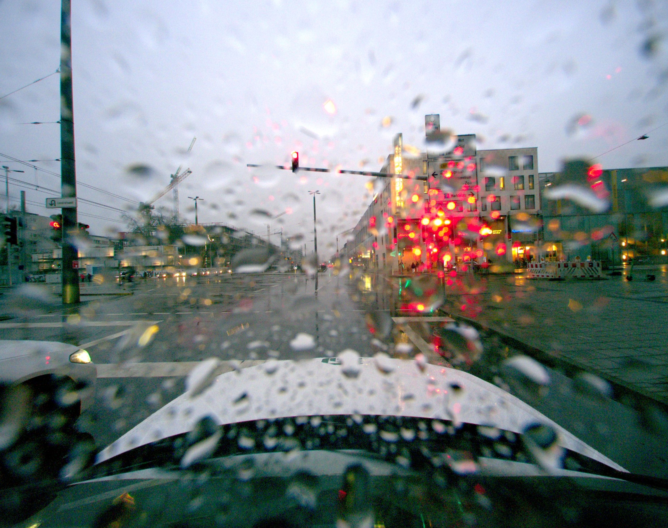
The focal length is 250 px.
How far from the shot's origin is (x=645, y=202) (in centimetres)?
4681

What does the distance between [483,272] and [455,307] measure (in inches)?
727

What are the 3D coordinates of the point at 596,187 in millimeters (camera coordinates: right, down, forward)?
(48556, -13967, 47058)

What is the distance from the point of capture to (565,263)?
14919 millimetres

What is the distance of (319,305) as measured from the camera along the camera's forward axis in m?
9.23

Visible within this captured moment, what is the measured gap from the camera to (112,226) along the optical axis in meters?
11.0

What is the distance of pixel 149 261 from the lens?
66.5 metres

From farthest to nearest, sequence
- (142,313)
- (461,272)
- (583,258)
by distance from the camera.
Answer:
1. (461,272)
2. (583,258)
3. (142,313)

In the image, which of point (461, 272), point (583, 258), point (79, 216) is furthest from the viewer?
point (461, 272)

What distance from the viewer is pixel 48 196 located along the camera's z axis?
9928 millimetres

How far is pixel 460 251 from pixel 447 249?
5.68m

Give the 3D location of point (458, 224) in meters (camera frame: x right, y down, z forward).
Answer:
(22.96, -7.29, 48.04)

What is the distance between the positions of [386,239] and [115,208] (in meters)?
49.5

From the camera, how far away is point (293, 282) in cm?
3949

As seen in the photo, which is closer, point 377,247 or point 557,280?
point 557,280

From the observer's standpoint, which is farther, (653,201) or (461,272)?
(653,201)

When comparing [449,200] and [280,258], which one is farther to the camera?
[280,258]

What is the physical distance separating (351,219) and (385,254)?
11664mm

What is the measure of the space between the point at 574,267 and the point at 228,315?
61.8ft

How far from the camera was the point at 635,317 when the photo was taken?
5.54 metres

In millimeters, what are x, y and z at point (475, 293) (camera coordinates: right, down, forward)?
(5830, 1305, 10688)

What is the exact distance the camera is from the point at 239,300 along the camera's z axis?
34.2 feet

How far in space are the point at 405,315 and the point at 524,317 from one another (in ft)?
9.26
